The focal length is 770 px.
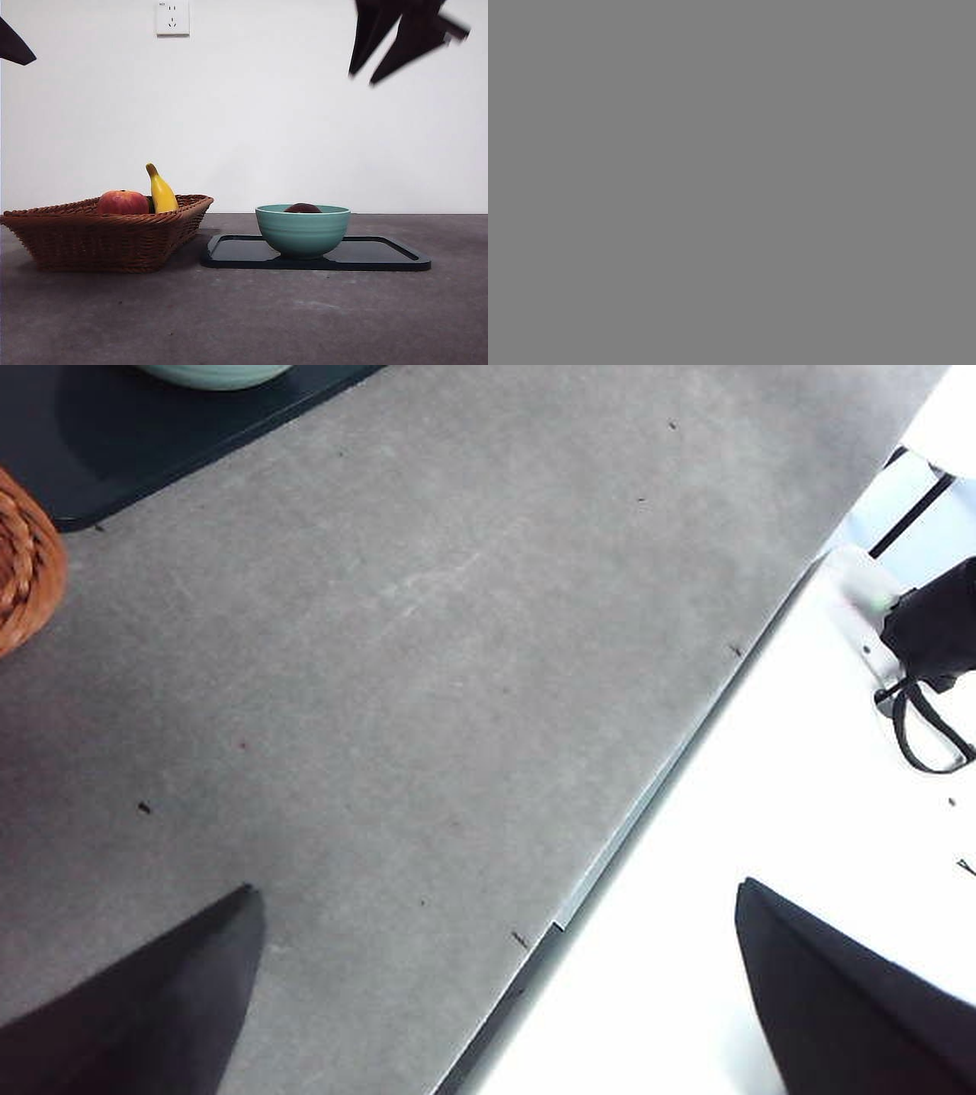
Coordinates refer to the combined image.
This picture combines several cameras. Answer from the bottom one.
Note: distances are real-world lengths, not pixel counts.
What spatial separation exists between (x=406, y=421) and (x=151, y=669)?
0.194 m

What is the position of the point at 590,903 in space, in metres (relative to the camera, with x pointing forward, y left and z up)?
(0.353, -0.047, -0.080)

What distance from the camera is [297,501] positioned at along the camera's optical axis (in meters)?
0.367

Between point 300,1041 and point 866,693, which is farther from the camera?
point 866,693

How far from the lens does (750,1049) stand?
1.166 feet

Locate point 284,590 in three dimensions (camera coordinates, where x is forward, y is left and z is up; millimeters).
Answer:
(347, 91, 63)

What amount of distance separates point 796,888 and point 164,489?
0.360 m

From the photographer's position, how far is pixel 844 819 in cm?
42.8

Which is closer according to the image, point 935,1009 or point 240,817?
point 935,1009

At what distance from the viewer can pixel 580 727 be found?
0.383 m

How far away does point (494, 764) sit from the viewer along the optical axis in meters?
0.356

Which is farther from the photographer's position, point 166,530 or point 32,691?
point 166,530

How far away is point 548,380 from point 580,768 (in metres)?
0.247

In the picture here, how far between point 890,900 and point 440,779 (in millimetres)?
261

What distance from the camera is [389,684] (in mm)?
350

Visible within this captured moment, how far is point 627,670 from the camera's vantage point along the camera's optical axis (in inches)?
16.05

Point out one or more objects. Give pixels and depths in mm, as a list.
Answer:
- table [458,648]: 371 mm

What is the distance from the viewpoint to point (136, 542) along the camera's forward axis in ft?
1.078
